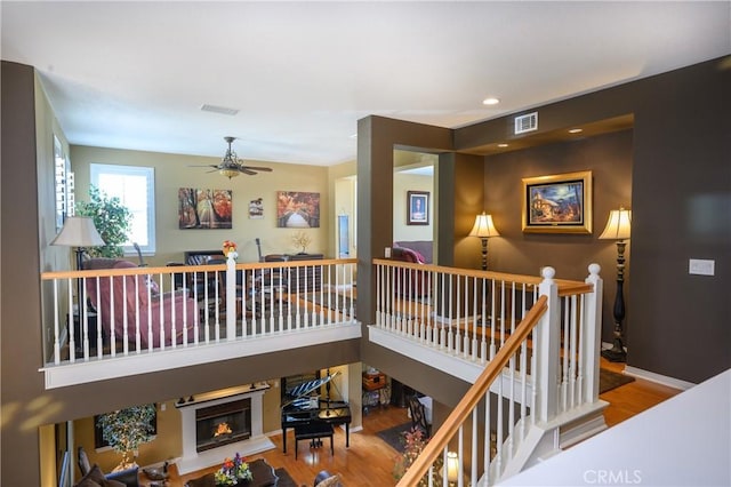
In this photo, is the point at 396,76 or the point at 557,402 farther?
the point at 396,76

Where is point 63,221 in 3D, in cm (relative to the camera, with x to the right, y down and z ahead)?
(-359, -26, 472)

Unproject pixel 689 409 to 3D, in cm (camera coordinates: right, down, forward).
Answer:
(140, 72, 172)

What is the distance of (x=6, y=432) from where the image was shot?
10.5 feet

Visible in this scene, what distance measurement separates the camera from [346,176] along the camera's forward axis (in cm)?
824

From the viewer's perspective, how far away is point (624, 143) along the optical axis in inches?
166

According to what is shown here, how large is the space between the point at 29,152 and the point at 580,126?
4.96 m

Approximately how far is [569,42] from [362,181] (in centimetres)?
257

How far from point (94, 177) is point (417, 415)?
767cm

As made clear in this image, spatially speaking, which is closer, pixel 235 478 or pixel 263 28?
pixel 263 28

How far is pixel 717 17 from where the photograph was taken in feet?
8.06

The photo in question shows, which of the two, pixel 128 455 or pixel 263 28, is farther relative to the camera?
pixel 128 455

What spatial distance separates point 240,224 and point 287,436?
4.65 m

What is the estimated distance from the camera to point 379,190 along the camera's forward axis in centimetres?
471

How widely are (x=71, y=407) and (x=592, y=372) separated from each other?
416 cm

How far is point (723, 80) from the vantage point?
10.0 feet

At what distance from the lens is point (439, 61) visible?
10.2 feet

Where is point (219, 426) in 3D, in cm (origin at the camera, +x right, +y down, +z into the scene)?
(-299, 376, 815)

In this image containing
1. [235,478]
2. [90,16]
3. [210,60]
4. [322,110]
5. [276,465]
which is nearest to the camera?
[90,16]

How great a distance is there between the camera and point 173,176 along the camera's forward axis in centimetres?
719

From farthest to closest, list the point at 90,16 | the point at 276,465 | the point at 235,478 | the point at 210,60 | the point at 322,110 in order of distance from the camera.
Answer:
the point at 276,465
the point at 235,478
the point at 322,110
the point at 210,60
the point at 90,16

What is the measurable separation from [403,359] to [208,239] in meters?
4.88

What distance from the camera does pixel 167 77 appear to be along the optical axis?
351 cm
